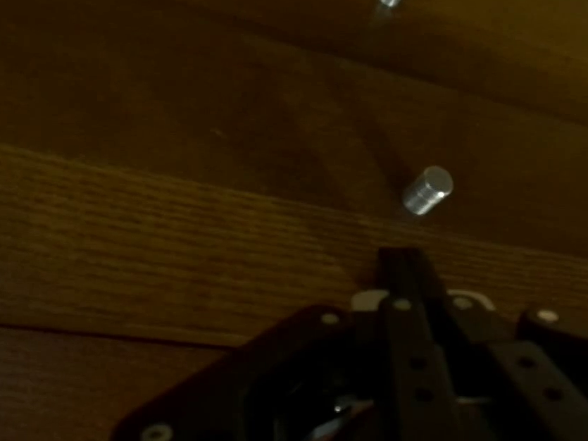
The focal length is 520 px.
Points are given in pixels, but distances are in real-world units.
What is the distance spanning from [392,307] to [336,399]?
0.026 meters

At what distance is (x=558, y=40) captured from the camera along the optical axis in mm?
309

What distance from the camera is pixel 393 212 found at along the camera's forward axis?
0.696 ft

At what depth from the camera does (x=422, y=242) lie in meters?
0.209

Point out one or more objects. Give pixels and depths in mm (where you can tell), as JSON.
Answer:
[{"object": "lighter wood band", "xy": [60, 228]}, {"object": "knob", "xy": [427, 191], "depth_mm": 202}]

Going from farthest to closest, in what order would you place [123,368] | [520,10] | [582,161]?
[520,10]
[582,161]
[123,368]

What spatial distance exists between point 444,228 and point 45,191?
153mm

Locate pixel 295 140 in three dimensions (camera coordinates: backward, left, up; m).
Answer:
(-0.216, -0.001, 0.033)

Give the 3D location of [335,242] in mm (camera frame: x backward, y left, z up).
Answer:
(-198, -16, -9)

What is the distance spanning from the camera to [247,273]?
184mm

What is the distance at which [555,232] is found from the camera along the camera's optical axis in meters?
0.231

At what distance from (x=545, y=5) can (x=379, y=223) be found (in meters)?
0.218

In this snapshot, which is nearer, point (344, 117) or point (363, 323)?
point (363, 323)

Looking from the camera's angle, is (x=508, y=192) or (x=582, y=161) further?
(x=582, y=161)

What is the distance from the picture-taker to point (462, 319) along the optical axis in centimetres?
11.9

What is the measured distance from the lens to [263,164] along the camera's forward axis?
20.7 cm

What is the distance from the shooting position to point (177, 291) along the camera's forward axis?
174 millimetres

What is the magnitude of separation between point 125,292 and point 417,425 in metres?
0.118
